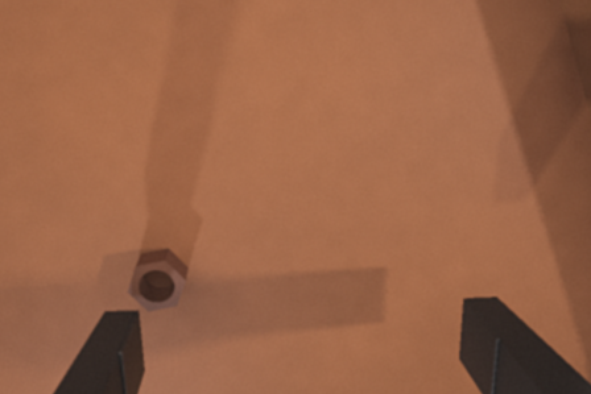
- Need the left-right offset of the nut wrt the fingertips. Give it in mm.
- 38 millimeters left
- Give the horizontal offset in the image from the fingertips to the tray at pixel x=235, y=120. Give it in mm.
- 16 millimeters left
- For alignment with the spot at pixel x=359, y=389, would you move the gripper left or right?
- right
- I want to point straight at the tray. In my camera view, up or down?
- up
